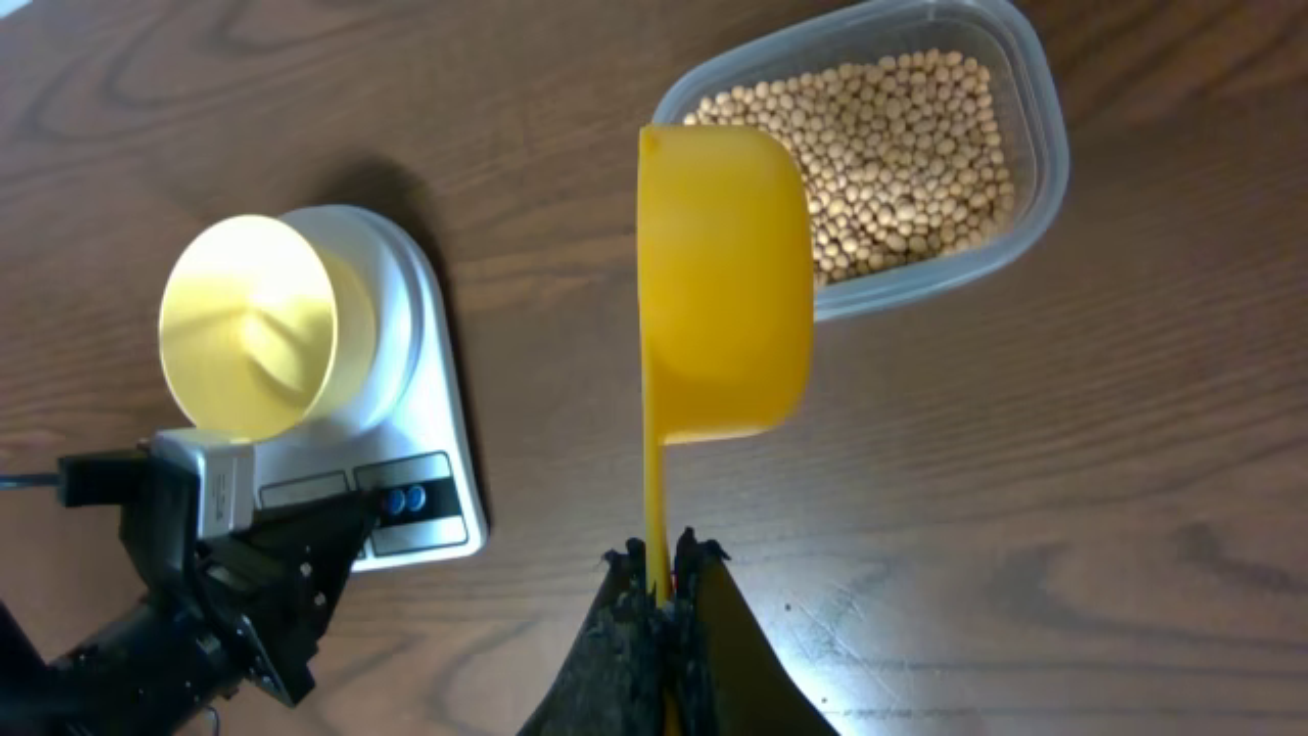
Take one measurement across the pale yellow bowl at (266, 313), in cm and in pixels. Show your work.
Actual size ~ 11.9 cm
Opposite edges: (170, 277), (350, 397)
Size in the image = sqrt((350 - 170)**2 + (397 - 277)**2) = 216 px
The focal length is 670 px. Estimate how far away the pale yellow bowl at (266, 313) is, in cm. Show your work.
Depth = focal length * actual size / size in the image = 670 * 11.9 / 216 = 36.9 cm
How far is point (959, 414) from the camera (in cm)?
31.8
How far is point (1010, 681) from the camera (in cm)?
30.9
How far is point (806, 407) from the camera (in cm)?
33.9
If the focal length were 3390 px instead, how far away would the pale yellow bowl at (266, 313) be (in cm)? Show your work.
Depth = focal length * actual size / size in the image = 3390 * 11.9 / 216 = 186.8 cm
